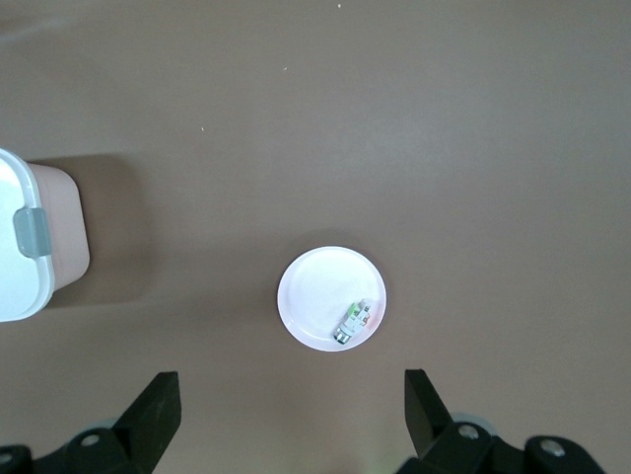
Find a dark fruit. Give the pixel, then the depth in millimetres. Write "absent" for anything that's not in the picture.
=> absent
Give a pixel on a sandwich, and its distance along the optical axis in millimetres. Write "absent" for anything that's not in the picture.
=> absent
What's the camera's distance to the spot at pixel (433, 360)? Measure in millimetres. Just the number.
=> 679
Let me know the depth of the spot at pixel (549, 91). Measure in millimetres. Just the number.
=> 611
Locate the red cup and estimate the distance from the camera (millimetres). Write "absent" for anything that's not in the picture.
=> absent
